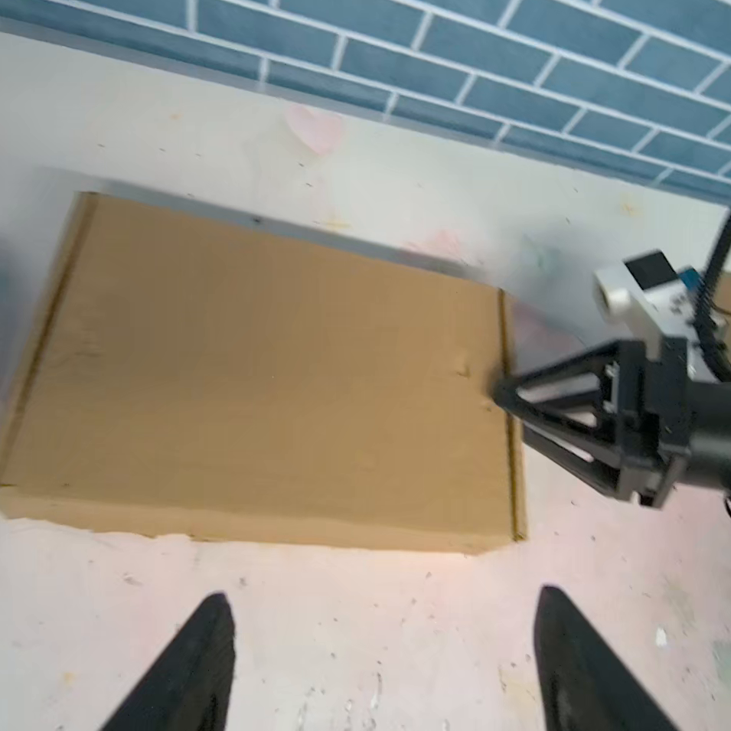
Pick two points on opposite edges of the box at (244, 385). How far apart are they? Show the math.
Physical size ≈ 28.3 cm
Edge pixels: (25, 351), (519, 429)
Apparent size = √((519 - 25)² + (429 - 351)²) = 500 px
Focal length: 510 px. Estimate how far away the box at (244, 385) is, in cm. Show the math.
Depth = focal length × physical size / apparent size = 510 × 28.3 / 500 = 28.9 cm
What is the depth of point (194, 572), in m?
0.291
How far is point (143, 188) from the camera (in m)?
0.379
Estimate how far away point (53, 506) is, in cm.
24.7
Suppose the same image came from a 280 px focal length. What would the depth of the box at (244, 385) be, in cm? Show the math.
Depth = focal length × physical size / apparent size = 280 × 28.3 / 500 = 15.8 cm
